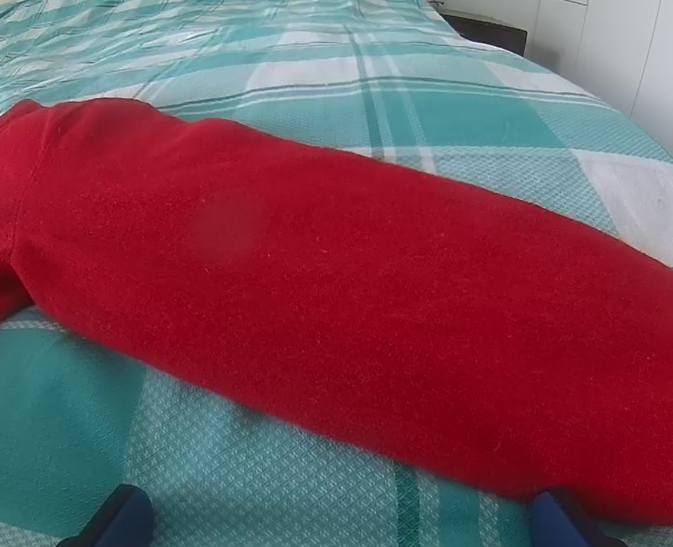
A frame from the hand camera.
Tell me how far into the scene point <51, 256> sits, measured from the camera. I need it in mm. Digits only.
144
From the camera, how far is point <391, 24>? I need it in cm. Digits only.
62.3
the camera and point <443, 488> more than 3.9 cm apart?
yes
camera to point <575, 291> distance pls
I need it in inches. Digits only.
4.9
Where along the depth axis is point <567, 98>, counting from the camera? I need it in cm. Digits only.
25.3
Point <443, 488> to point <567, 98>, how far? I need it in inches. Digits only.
10.5
